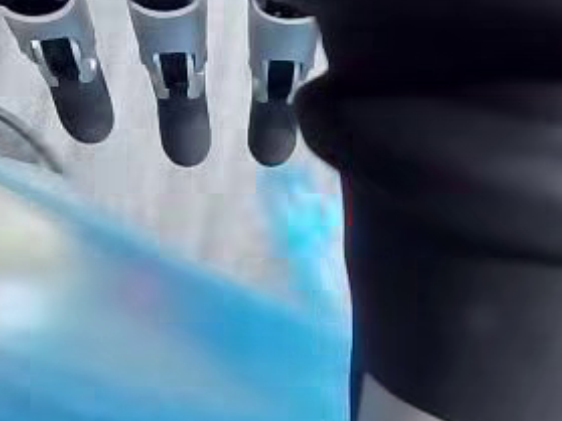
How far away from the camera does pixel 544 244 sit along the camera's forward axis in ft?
0.200

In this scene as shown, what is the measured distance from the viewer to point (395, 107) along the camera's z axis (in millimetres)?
64

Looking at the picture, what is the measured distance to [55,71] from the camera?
0.157 m

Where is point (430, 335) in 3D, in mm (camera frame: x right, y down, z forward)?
(19, 16, 74)

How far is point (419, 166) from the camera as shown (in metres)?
0.063

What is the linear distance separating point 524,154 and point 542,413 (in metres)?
0.036

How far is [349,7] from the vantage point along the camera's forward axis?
0.063m

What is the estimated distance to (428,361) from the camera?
0.075 meters

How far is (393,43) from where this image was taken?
6.2cm

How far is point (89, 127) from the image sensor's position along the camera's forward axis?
17.8cm

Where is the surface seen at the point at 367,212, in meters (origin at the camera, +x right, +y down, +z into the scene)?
(0.011, 0.000, 0.074)

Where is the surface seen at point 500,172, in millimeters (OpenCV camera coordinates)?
(22, -4, 59)

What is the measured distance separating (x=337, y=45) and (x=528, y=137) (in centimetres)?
2.3

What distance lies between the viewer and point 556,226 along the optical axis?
0.059 metres

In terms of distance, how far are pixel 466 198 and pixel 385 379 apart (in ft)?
0.103
